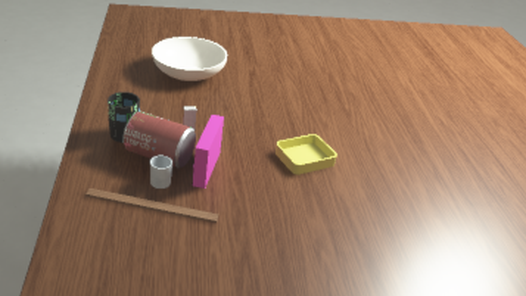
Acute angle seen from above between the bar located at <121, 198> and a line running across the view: 7 deg
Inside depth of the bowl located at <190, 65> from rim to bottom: 5 cm
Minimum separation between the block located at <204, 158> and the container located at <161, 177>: 4 cm
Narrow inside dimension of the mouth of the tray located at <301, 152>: 7 cm
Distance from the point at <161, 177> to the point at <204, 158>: 8 cm
